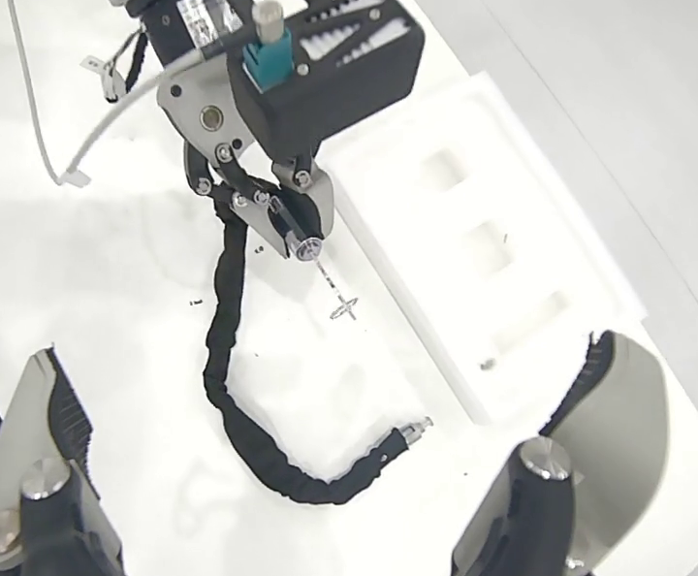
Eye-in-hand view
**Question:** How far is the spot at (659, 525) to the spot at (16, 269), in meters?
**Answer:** 0.716 meters

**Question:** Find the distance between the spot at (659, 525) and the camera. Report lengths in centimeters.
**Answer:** 49.1 centimeters

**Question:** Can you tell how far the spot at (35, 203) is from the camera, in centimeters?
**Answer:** 43.4 centimeters

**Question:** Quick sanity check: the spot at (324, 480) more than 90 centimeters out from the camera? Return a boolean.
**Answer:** false

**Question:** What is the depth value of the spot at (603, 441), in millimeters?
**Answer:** 88 millimeters

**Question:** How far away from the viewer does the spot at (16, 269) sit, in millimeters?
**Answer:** 420 millimeters

